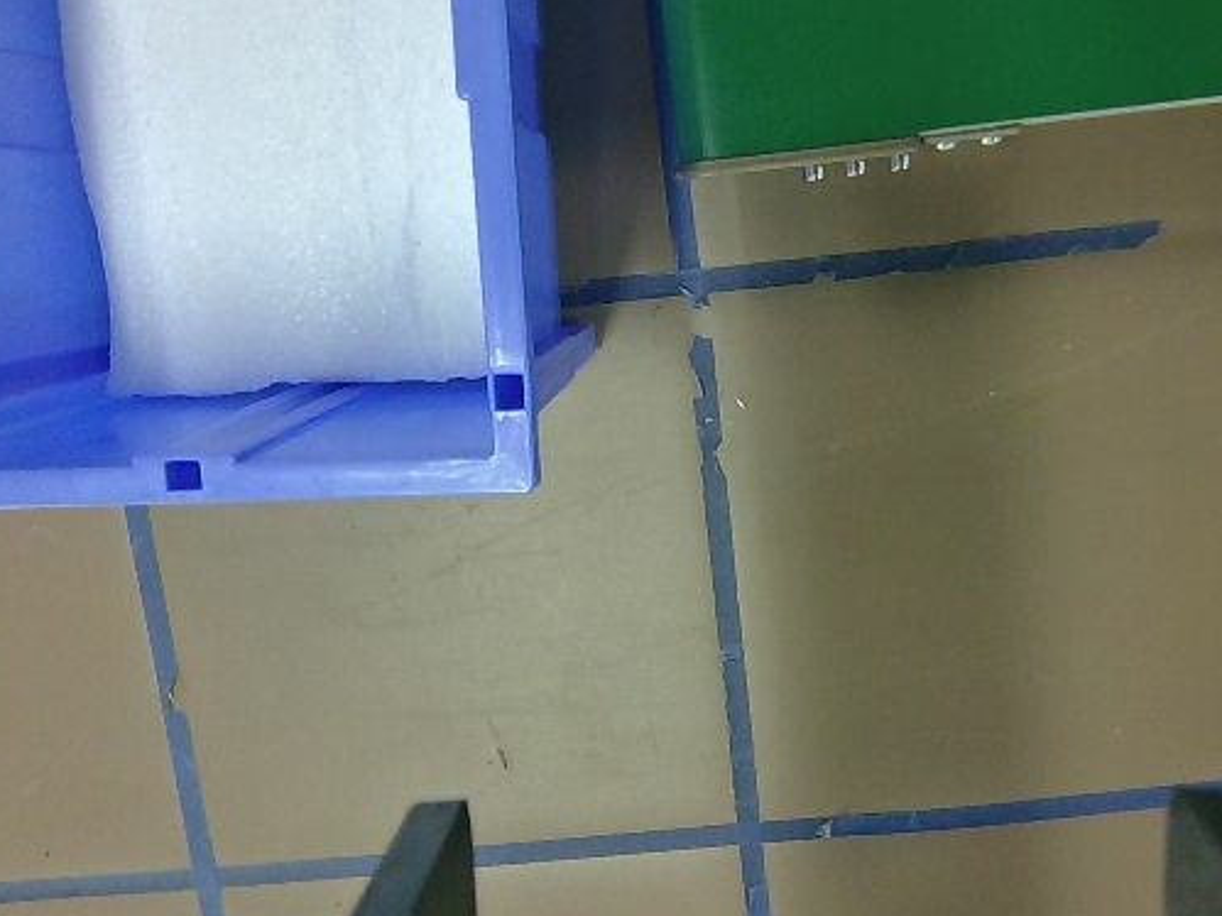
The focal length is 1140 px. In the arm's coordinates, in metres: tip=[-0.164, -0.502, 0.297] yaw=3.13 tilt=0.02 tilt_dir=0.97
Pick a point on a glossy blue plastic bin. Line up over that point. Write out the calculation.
Glossy blue plastic bin: pixel (25, 422)
Where the gripper would land: (765, 462)
Gap right in the image ≈ -0.244 m
Gap up in the image ≈ 0.032 m
Image right, in the arm's axes = (cos(yaw), sin(yaw)) = (cos(3.13), sin(3.13)) = (-1.000, 0.012)
Image up, in the arm's axes = (-sin(yaw), cos(yaw)) = (-0.012, -1.000)
Move = gap right × image right + gap up × image up = -0.244 × (-1.000, 0.012) + 0.032 × (-0.012, -1.000) = (0.244, -0.035) m
Target = tip + move = (-0.164, -0.502) + (0.244, -0.035) = (0.080, -0.537) m
Length of the move = √(0.244² + (-0.035)²) = 0.246 m
Lined up to begin with (within 0.02 m)? 0.246 ≥ 0.02, so no
